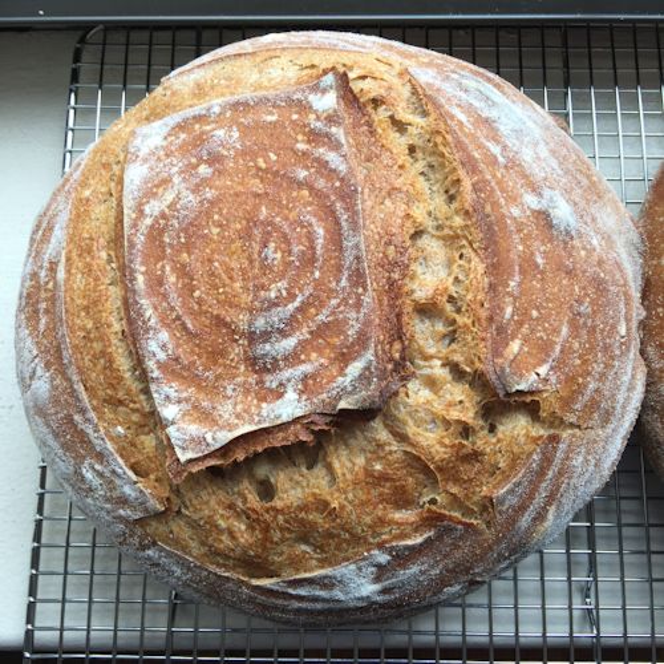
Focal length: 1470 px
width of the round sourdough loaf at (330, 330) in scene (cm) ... 24.5
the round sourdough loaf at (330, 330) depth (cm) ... 56.2
